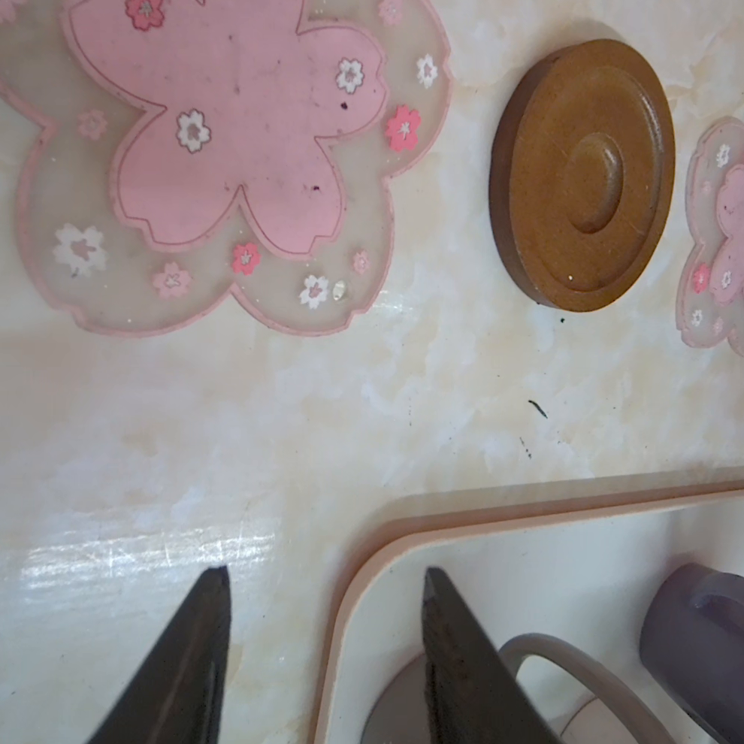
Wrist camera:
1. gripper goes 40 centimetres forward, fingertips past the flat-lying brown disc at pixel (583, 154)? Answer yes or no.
yes
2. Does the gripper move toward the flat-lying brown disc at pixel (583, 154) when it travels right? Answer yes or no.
yes
